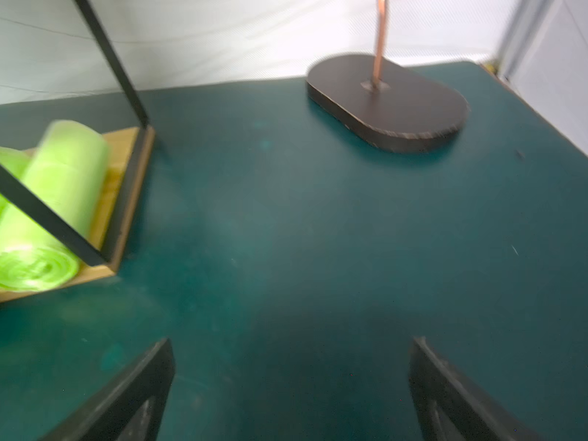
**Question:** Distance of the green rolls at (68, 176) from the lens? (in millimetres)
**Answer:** 191

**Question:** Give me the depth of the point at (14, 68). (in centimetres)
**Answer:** 40.8

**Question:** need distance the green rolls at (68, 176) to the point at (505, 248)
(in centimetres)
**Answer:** 34.0

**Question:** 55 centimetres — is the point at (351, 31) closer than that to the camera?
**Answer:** yep

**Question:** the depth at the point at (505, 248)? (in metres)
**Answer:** 0.188

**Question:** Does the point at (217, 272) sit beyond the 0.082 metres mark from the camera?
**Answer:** yep

